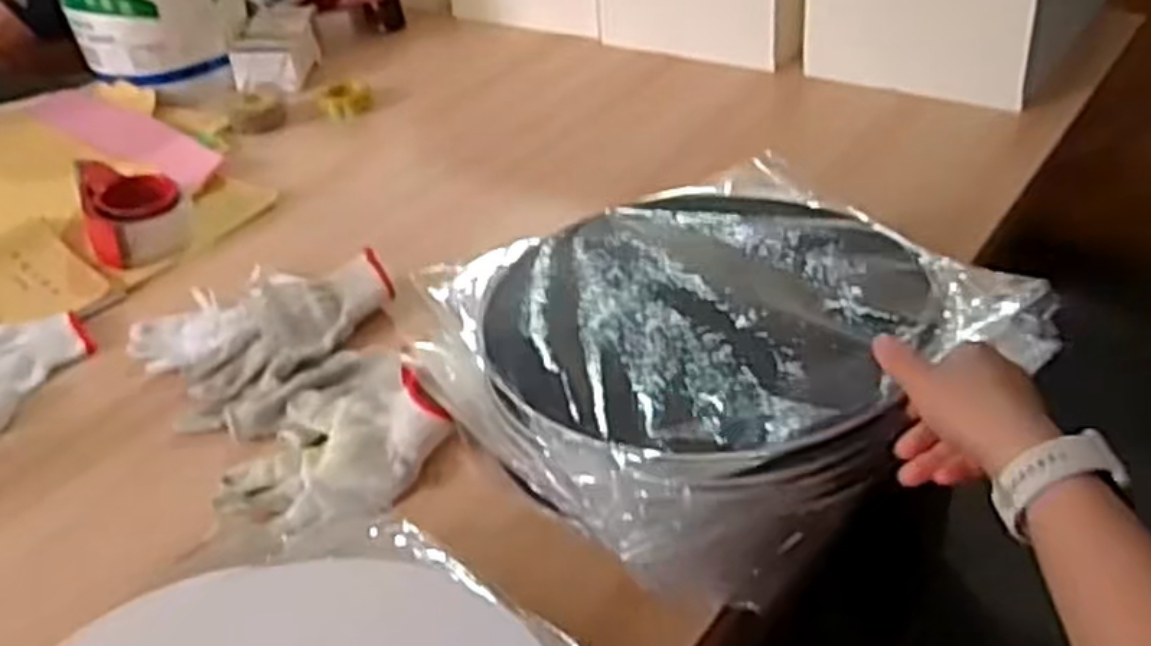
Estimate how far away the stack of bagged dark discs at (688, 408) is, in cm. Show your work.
Edge pixels: (657, 590), (1022, 275)
Real span: about 33.8 cm
Span in the image = sqrt((1022 - 657)^2 + (590 - 275)^2) = 482 px
Focal length: about 1020 px
Distance from the camera = focal length * real span / span in the image = 1020 * 33.8 / 482 = 71.5 cm
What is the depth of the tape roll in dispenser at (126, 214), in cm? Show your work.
Edge pixels: (82, 214), (189, 214)
Real span: about 11.1 cm
Span in the image = 189 - 82 = 107 px
Distance from the camera = focal length * real span / span in the image = 1020 * 11.1 / 107 = 105.8 cm
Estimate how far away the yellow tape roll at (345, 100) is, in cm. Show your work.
Edge pixels: (317, 100), (373, 100)
Real span: about 7.1 cm
Span in the image = 373 - 317 = 56 px
Distance from the camera = focal length * real span / span in the image = 1020 * 7.1 / 56 = 129.3 cm
